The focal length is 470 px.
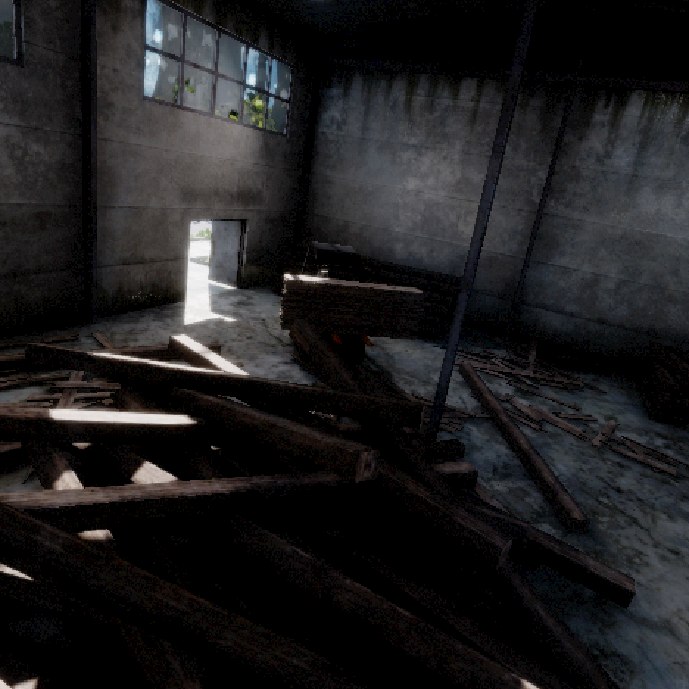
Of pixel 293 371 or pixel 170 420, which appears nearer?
pixel 170 420

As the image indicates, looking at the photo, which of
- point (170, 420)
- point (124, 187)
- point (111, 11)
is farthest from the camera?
point (124, 187)

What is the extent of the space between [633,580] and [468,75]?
12941mm

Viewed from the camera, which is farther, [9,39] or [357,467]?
[9,39]

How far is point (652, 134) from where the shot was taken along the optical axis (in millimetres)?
11523

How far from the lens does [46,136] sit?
8.74 meters

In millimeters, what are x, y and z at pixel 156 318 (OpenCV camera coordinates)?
(-4468, -646, 11450)

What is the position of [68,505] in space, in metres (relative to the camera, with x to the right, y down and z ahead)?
(-2.00, 1.16, 3.56)

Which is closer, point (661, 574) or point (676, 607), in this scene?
point (676, 607)

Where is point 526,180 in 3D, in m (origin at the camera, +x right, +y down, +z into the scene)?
(5.24, -4.73, 13.14)

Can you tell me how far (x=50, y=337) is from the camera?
30.8 feet

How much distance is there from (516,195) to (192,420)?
1169 cm

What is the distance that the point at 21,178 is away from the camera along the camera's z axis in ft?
28.2

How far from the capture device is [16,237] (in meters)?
8.86

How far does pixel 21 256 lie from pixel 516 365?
11238mm

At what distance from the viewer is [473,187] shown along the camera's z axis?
45.4 ft

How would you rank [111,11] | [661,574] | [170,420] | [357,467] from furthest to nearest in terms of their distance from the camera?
[111,11]
[661,574]
[170,420]
[357,467]

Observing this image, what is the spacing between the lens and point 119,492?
12.6 feet

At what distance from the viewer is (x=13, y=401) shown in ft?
23.8

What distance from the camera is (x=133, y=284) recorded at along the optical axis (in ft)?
37.6

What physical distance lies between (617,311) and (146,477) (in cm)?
1281

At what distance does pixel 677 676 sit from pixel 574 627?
0.92m

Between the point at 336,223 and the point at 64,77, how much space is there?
900 centimetres
